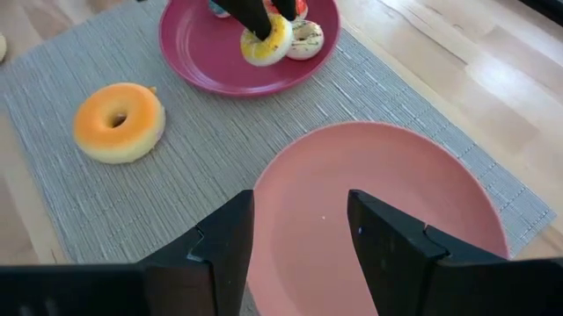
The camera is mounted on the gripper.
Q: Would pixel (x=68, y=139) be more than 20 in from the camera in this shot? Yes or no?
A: No
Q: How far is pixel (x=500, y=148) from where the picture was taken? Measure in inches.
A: 10.7 in
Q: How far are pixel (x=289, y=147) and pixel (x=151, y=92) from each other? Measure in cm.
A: 15.0 cm
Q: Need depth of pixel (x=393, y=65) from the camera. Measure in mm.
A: 313 mm
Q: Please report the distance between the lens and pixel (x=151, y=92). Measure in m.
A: 0.280 m
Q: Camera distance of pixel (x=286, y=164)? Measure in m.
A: 0.243 m
